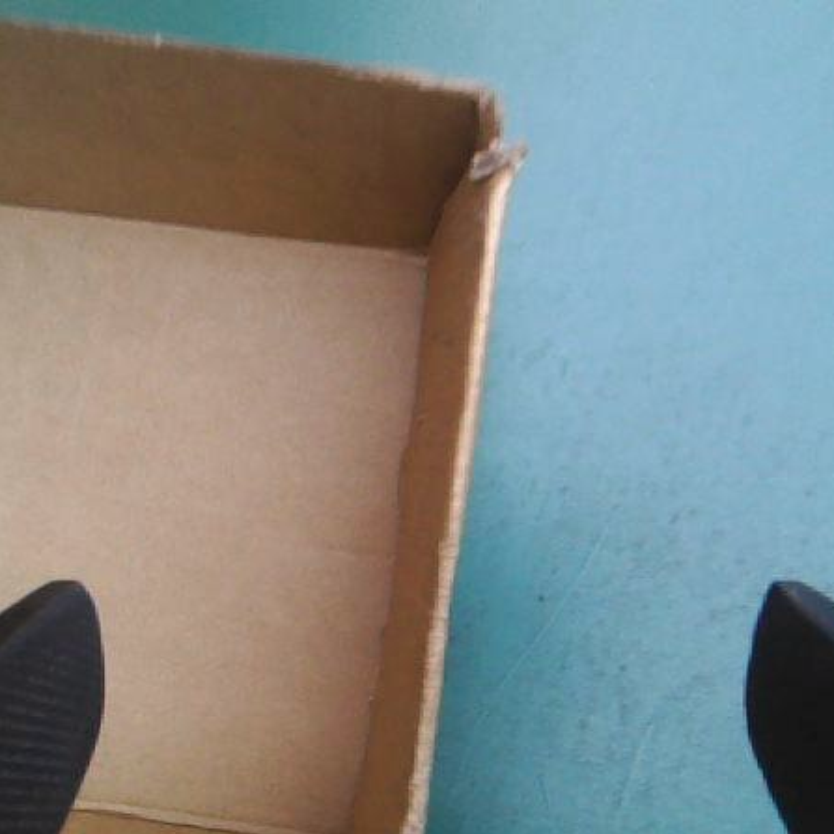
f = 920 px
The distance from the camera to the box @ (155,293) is 28.2 cm.
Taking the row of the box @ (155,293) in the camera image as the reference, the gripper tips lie below it.
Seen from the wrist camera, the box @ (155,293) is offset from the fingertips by 8.0 cm to the left.
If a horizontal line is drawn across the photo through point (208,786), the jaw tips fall above it.
